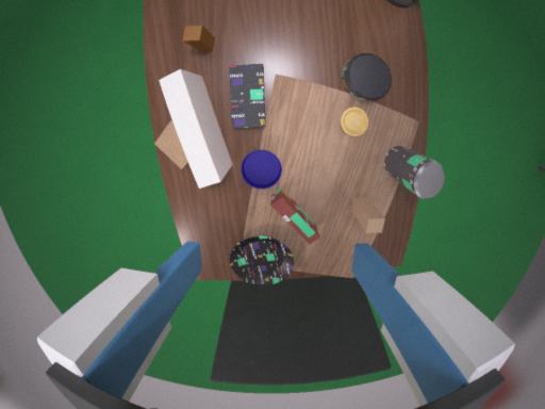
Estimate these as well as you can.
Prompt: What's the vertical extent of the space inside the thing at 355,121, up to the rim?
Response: 1.0 cm

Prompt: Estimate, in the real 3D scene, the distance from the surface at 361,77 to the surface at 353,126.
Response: 9.4 cm

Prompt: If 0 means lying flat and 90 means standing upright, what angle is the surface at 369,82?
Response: 0°

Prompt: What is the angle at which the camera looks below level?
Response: 65°

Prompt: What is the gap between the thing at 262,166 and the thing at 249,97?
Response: 4.0 cm

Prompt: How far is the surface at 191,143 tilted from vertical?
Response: 90°

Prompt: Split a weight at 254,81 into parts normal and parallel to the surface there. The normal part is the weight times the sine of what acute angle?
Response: 90°

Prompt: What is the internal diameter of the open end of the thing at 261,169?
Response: 7.2 cm

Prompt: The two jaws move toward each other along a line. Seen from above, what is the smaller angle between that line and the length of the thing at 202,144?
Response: 74°

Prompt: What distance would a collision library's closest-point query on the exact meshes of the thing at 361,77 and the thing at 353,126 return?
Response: 1.7 cm

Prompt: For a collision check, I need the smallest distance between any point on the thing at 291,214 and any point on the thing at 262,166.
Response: 1.7 cm

